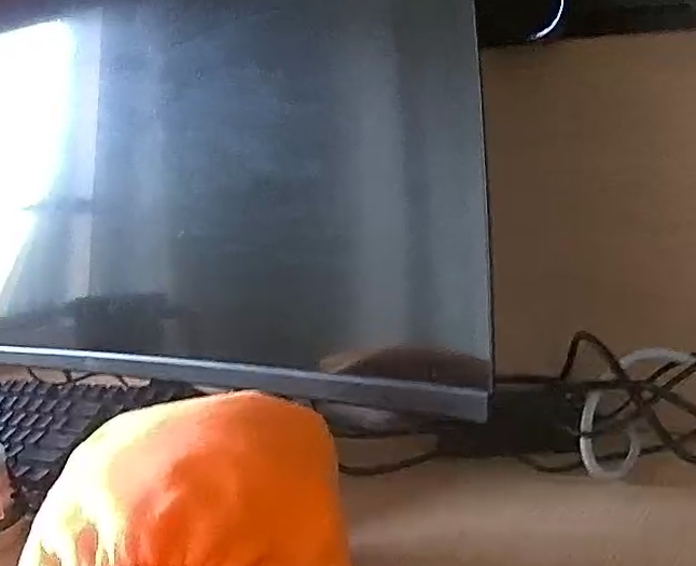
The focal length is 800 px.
The spot at <378, 316> lies at roughly 18.0 inches from the camera.
Looking through the camera, the spot at <519, 362> is about 24.5 inches away.
The spot at <636, 297> lies at a distance from the spot at <323, 184> of about 9.7 inches.
The actual distance between the spot at <627, 252> and the spot at <177, 174> is close to 12.5 inches.
